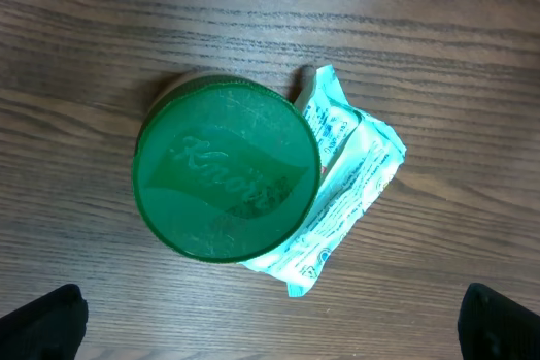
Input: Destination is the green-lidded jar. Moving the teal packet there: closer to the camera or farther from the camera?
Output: closer
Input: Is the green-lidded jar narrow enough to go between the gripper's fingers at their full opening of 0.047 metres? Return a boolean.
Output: false
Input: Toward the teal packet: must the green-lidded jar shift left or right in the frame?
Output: right
